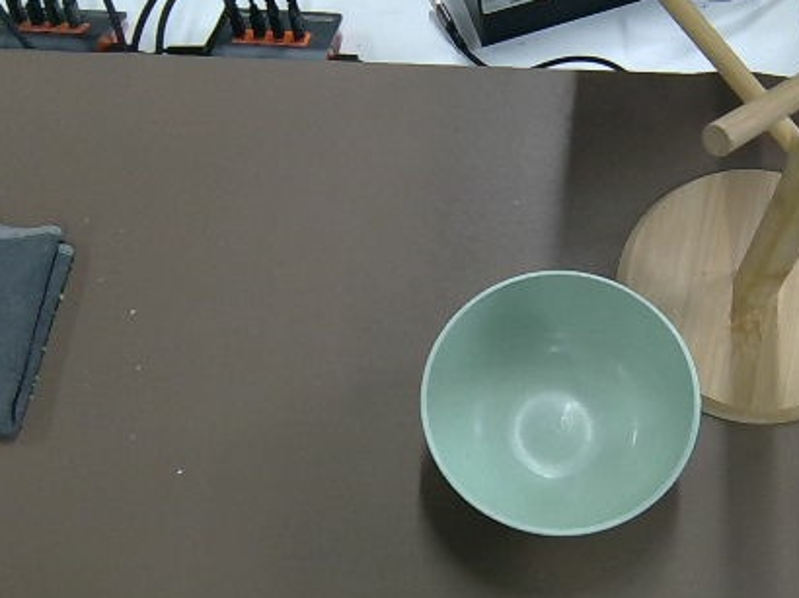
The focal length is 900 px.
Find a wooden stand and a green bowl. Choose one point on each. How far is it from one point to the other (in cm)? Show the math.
Wooden stand: at (772, 279), depth ≈ 45.7 cm
Green bowl: at (560, 400), depth ≈ 48.2 cm
Gap in the image plane ≈ 12.3 cm
Depth gap = 48.2 - 45.7 = 2.5 cm
Distance = sqrt(gap in the image plane^2 + depth gap^2) = sqrt(12.3^2 + 2.5^2) = 12.6 cm
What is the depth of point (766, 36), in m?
0.688
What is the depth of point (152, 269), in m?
0.530
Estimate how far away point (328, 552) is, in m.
0.471
